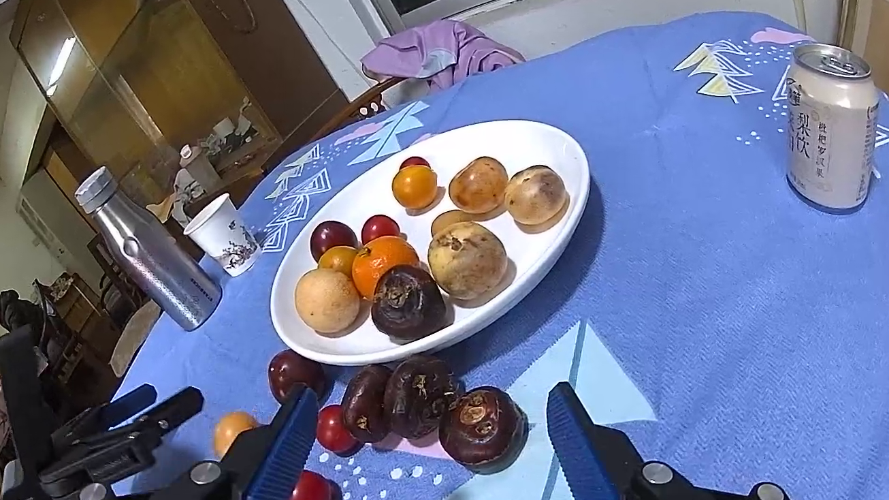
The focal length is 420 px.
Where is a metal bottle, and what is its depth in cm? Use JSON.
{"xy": [142, 246], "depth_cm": 37.5}
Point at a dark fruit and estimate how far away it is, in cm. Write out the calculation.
Position in the image: (422, 388)
Opposite edges: (393, 432), (441, 360)
Apparent span = √((441 − 393)² + (432 − 360)²) = 87 px
Physical span ≈ 4.2 cm
Distance = focal length × physical span ÷ apparent span = 420 × 4.2 ÷ 87 = 20.3 cm
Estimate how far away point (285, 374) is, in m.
0.25
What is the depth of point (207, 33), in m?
0.94
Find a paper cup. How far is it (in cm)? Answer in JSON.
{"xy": [218, 228], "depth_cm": 43.5}
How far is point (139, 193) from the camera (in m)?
1.60
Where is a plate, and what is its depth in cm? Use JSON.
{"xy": [516, 142], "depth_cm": 33.4}
